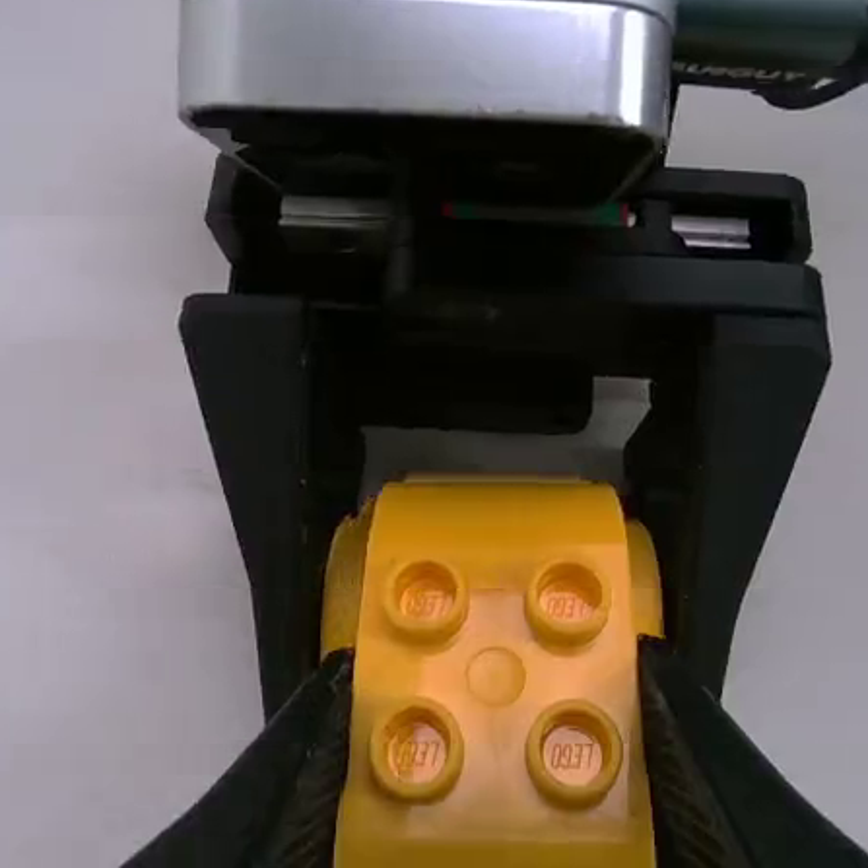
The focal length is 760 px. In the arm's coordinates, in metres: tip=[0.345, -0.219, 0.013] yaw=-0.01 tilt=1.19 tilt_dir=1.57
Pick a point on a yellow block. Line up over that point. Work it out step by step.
Yellow block: at (507, 597)
Going straight down, the gripper lands at: (496, 684)
Error right in the image ≈ 0.002 m
Error up in the image ≈ 0.005 m
Image right, in the arm's axes = (cos(yaw), sin(yaw)) = (cos(-0.01), sin(-0.01)) = (1.000, -0.010)
Image up, in the arm's axes = (-sin(yaw), cos(yaw)) = (0.010, 1.000)
Move = error right × image right + error up × image up = 0.002 × (1.000, -0.010) + 0.005 × (0.010, 1.000) = (0.002, 0.005) m
Goal = tip + move = (0.345, -0.219) + (0.002, 0.005) = (0.347, -0.214) m
Length of the move = √(0.002² + 0.005²) = 0.005 m
Lined up already (within 0.02 m)? 0.005 < 0.02, so yes
